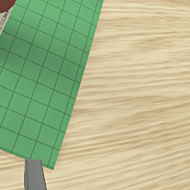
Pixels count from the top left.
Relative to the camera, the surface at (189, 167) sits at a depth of 54.4 cm.
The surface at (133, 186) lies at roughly 48.6 cm from the camera.
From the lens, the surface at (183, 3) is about 64.3 cm away.
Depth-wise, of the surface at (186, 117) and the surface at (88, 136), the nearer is the surface at (88, 136).
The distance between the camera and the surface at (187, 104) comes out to 57.5 cm.
